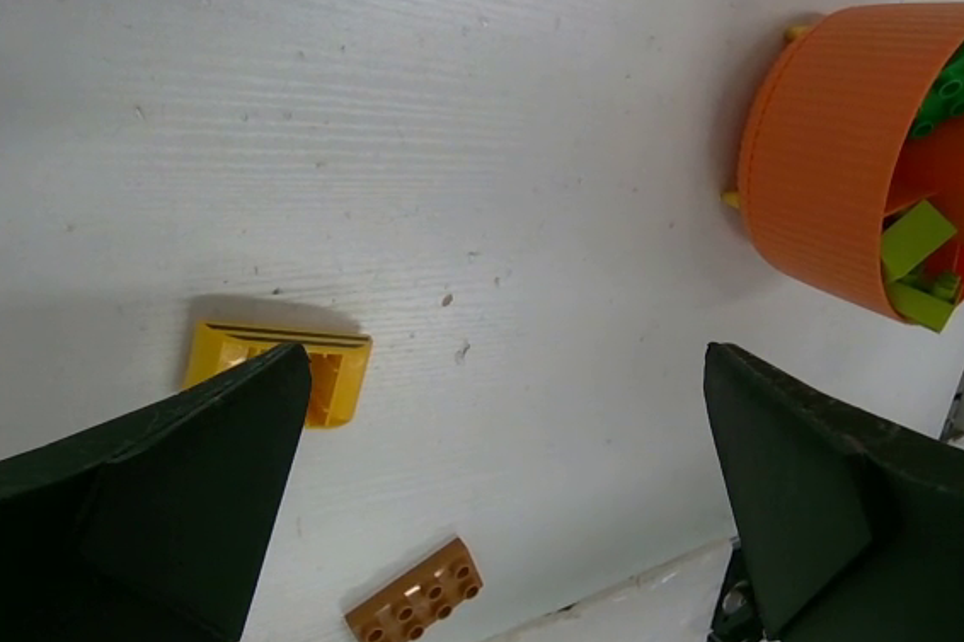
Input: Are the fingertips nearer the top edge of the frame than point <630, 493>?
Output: Yes.
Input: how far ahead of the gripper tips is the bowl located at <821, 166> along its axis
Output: 14.1 centimetres.
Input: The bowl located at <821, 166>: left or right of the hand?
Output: Right.
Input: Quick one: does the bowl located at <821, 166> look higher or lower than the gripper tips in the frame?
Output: Higher.
